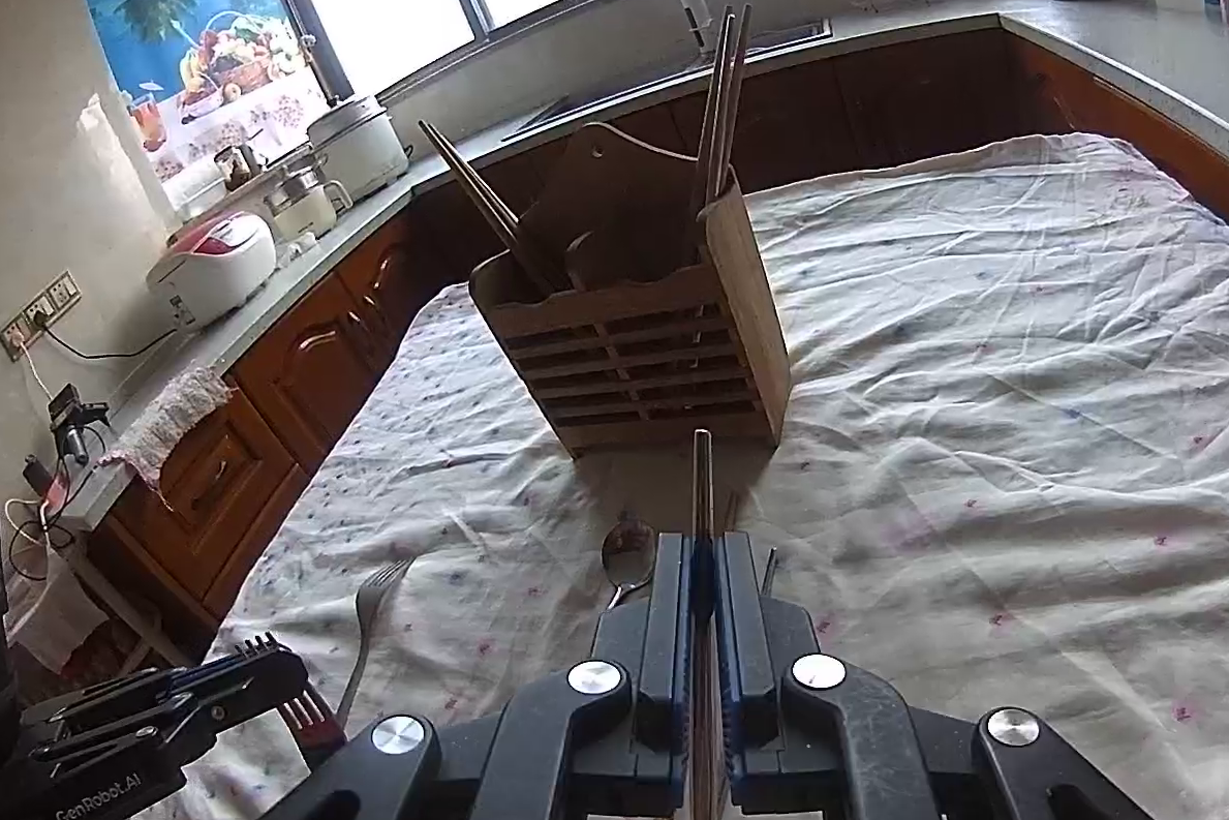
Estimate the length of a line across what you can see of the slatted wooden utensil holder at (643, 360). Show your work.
Physical size ~ 17.2 cm
Opposite edges: (619, 134), (635, 445)
Apparent size = sqrt((635 - 619)**2 + (445 - 134)**2) = 311 px
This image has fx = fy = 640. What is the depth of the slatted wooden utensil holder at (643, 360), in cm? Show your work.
Distance from the camera = focal length * physical size / apparent size = 640 * 17.2 / 311 = 35.4 cm
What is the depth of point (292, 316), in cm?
102.9
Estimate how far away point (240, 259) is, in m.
1.079
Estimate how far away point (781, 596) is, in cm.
25.9
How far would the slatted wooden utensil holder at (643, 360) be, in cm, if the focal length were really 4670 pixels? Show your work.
Distance from the camera = focal length * physical size / apparent size = 4670 * 17.2 / 311 = 258.3 cm
